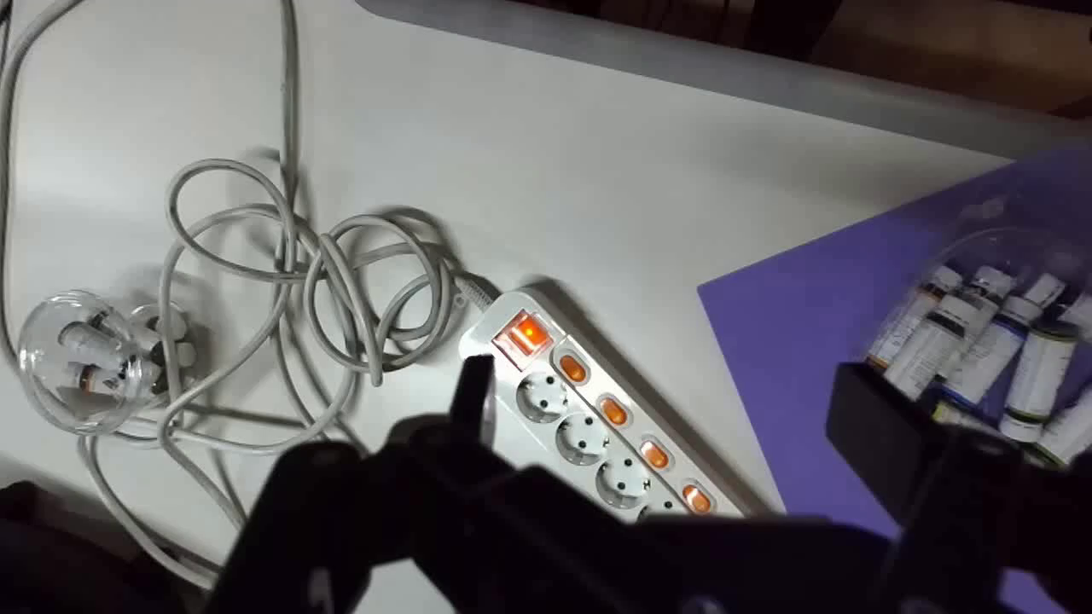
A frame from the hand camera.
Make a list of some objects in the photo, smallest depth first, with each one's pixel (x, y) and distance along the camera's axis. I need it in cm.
1. small labeled vial: [1046, 355]; 38.5 cm
2. small labeled vial: [943, 331]; 38.7 cm
3. small labeled vial: [1048, 288]; 39.2 cm
4. small labeled vial: [1003, 338]; 39.6 cm
5. small labeled vial: [989, 286]; 39.7 cm
6. small labeled vial: [943, 280]; 40.4 cm
7. purple sheet: [782, 323]; 45.2 cm
8. white power strip: [589, 426]; 46.8 cm
9. small labeled vial: [87, 344]; 51.5 cm
10. small labeled vial: [186, 356]; 55.7 cm

